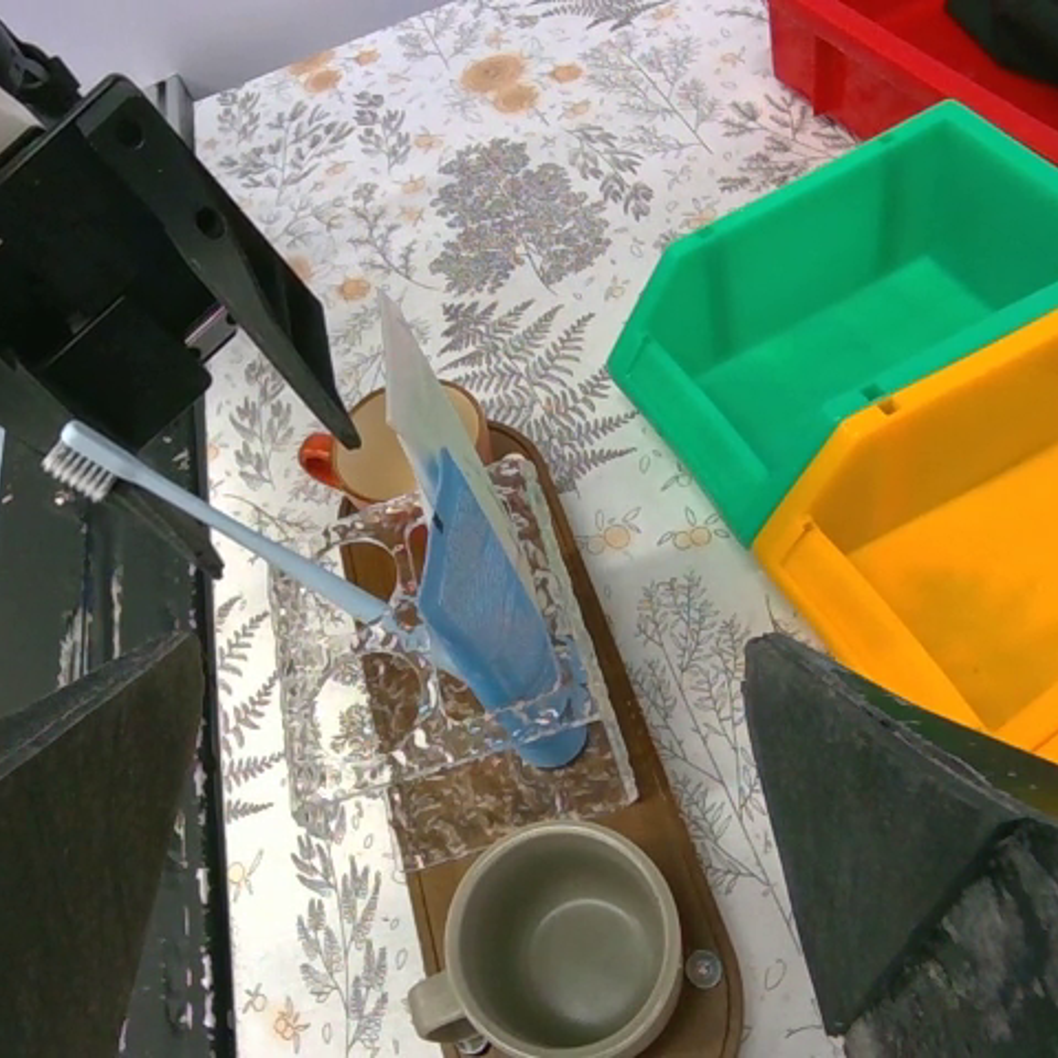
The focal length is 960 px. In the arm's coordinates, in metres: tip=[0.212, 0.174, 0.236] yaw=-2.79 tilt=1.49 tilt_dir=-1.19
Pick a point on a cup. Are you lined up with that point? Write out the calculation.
Cup: pixel (560, 942)
Spot straight below the gripper: (633, 931)
Offset right in the picture ≈ -0.024 m
Offset up in the picture ≈ -0.002 m
Picture right, in the arm's axes = (cos(yaw), sin(yaw)) = (cos(-2.79), sin(-2.79)) = (-0.939, -0.344)
Picture up, in the arm's axes = (-sin(yaw), cos(yaw)) = (0.344, -0.939)
Move = offset right × picture right + offset up × picture up = -0.024 × (-0.939, -0.344) + (-0.002) × (0.344, -0.939) = (0.022, 0.010) m
Goal = tip + move = (0.212, 0.174) + (0.022, 0.010) = (0.234, 0.184) m
Distance to move = √(0.022² + 0.010²) = 0.024 m
Lined up (within 0.02 m)? 0.024 ≥ 0.02, so no
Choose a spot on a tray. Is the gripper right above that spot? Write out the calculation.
Tray: pixel (957, 236)
Spot straight below the gripper: (633, 931)
Offset right in the picture ≈ 0.175 m
Offset up in the picture ≈ 0.293 m
Picture right, in the arm's axes = (cos(yaw), sin(yaw)) = (cos(-2.79), sin(-2.79)) = (-0.939, -0.344)
Picture up, in the arm's axes = (-sin(yaw), cos(yaw)) = (0.344, -0.939)
Move = offset right × picture right + offset up × picture up = 0.175 × (-0.939, -0.344) + 0.293 × (0.344, -0.939) = (-0.064, -0.335) m
Goal = tip + move = (0.212, 0.174) + (-0.064, -0.335) = (0.148, -0.161) m
Distance to move = √((-0.064)² + (-0.335)²) = 0.341 m
Lined up (within 0.02 m)? 0.341 ≥ 0.02, so no
